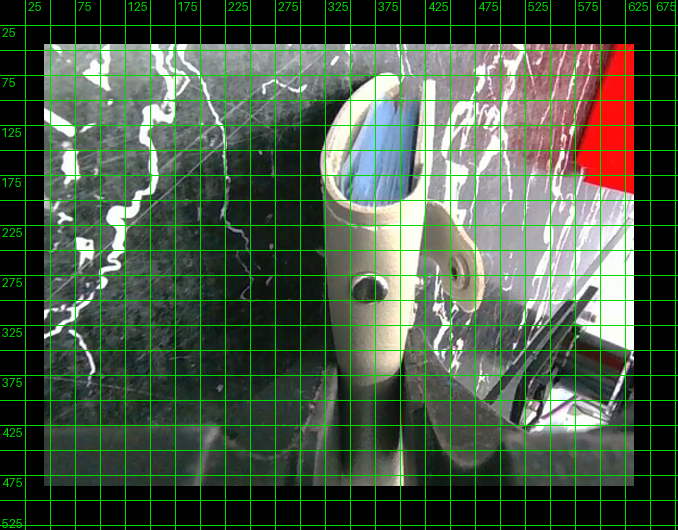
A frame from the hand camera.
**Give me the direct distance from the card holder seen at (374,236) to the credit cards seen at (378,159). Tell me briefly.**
About 0.024 m.

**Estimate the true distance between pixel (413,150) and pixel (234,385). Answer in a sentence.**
My estimate is 0.075 m.

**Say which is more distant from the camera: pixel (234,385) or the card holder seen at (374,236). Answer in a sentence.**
Pixel (234,385) is the more distant one.

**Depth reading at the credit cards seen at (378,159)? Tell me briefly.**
Roughly 0.104 m.

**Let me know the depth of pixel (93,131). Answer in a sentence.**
That's 0.087 m.

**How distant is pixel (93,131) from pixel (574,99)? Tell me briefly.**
Roughly 0.265 m in a straight line.

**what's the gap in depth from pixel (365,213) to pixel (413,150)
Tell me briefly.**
0.022 m, approximately.

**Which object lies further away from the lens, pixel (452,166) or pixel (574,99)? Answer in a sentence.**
It would be pixel (574,99).

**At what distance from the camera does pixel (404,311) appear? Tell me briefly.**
About 0.100 m from the camera.

